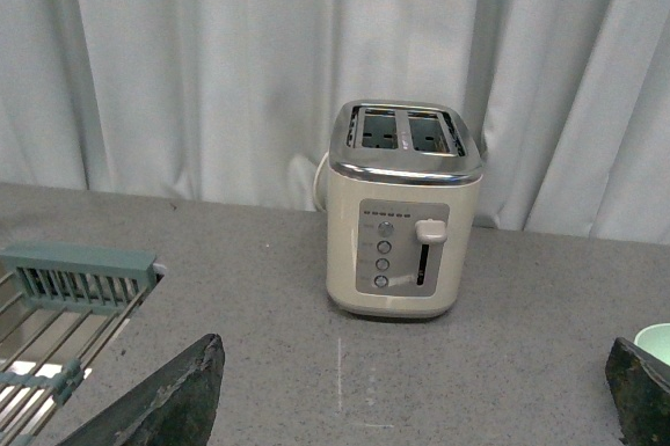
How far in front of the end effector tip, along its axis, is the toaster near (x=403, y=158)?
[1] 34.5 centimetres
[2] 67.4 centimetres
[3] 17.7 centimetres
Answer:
1
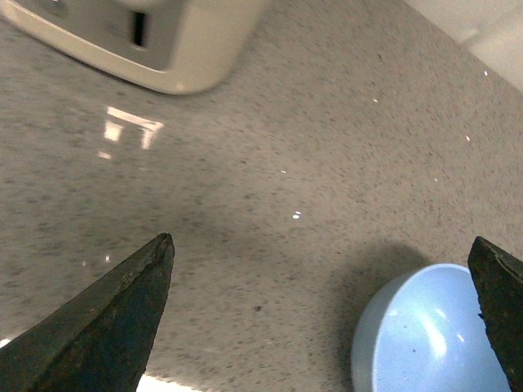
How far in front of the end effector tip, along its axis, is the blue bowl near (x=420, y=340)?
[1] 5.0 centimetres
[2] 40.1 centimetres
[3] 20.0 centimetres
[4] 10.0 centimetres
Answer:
4
